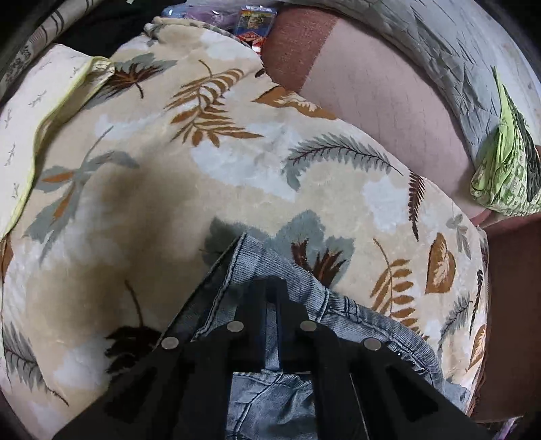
How far does the camera sit from the pants seen at x=338, y=304?
A: 10 inches B: 5 inches C: 3 inches
B
In the actual world, the spot at x=284, y=79 is how far from the pants seen at x=338, y=304?
A: 13 inches B: 8 inches
A
Roughly how far is the spot at x=106, y=329 from the spot at x=298, y=360 in the actual scene?
A: 10 inches B: 20 inches C: 5 inches
C
Estimate the distance between the camera and the spot at x=315, y=204.
A: 4 inches B: 8 inches C: 32 inches D: 16 inches
B
Need the farther of the spot at x=106, y=329 and the spot at x=157, y=180 from the camera.
A: the spot at x=106, y=329 B: the spot at x=157, y=180
B
Need depth of the spot at x=134, y=372 from the camera.
A: 2 inches B: 7 inches C: 4 inches
A
Is it the case that the spot at x=227, y=218 lies farther from the camera than the spot at x=284, y=79?
A: No B: Yes
A
